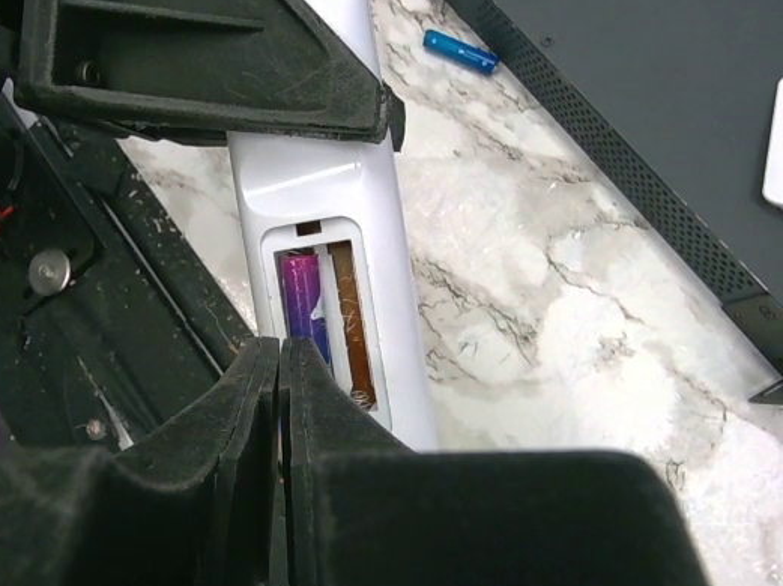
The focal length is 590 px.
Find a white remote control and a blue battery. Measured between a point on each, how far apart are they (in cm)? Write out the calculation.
White remote control: pixel (332, 197), depth ≈ 15.0 cm
Blue battery: pixel (460, 51), depth ≈ 32.1 cm
Difference across the image ≈ 12.8 cm
Depth difference = 32.1 - 15.0 = 17.1 cm
Total distance = sqrt(difference across the image^2 + depth difference^2) = sqrt(12.8^2 + 17.1^2) = 21.4 cm
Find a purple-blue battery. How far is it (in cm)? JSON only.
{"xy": [302, 299], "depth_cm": 15.4}
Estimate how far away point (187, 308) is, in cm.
34.8
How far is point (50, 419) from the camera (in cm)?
35.0
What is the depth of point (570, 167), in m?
0.305
